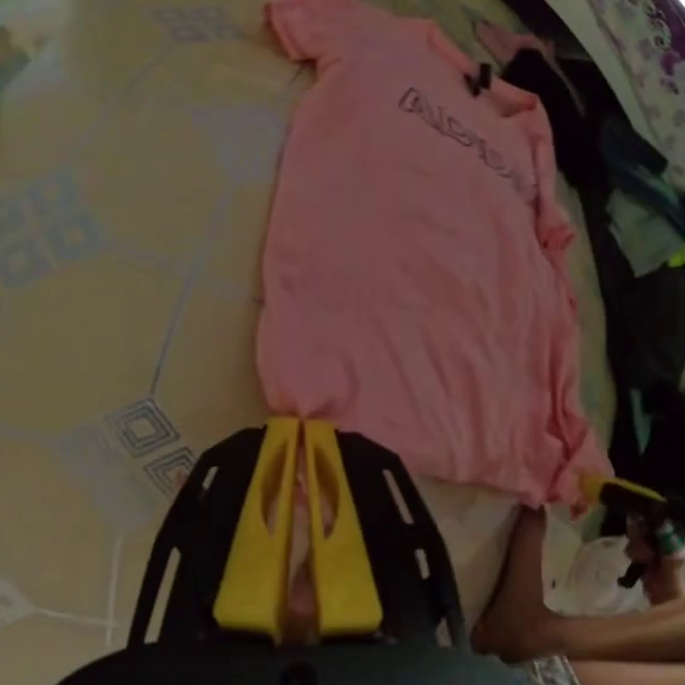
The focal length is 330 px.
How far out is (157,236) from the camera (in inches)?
8.18

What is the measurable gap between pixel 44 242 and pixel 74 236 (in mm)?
22

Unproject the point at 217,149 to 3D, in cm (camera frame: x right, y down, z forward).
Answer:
(-9.3, -16.0, 23.8)

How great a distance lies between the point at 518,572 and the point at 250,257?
20.57 inches

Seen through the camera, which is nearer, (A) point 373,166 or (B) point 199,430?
(B) point 199,430

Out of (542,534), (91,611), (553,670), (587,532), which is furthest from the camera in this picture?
(587,532)

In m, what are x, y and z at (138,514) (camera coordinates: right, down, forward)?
(-0.139, 0.111, 0.176)

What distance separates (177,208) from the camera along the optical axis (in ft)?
0.713

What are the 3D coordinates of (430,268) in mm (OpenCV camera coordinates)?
(88, -76, 331)

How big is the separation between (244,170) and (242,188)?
0.058 ft

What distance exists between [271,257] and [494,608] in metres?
0.537

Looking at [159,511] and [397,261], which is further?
[397,261]

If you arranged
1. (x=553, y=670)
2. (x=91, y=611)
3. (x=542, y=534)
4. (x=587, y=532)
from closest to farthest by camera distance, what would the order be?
1. (x=91, y=611)
2. (x=553, y=670)
3. (x=542, y=534)
4. (x=587, y=532)

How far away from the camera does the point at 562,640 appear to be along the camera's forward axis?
257mm

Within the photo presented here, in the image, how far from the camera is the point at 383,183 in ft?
1.015

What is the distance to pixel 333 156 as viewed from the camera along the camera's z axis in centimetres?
28.5

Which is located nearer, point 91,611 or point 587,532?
point 91,611

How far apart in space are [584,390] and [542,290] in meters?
0.294

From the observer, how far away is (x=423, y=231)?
12.92 inches

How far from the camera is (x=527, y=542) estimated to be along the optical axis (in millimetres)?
398

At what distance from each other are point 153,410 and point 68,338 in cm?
7.5

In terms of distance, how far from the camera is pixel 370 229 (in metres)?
0.296

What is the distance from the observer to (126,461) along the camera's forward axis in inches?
7.03
